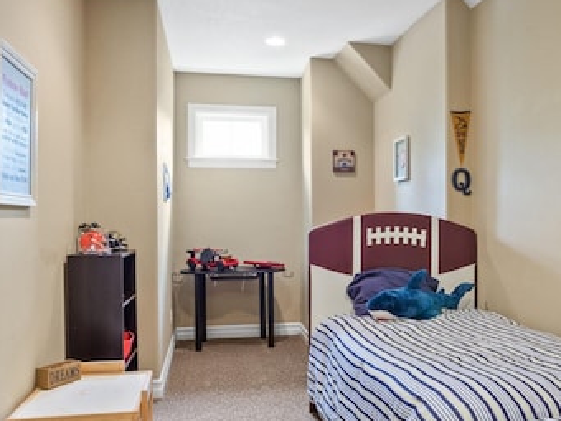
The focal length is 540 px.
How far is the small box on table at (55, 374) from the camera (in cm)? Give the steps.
Edges: (34, 380), (81, 368)
Actual size ≈ 20.4 cm
Apparent size = √((81 − 34)² + (380 − 368)²) = 49 px
Distance = focal length × actual size / apparent size = 540 × 20.4 / 49 = 224.8 cm
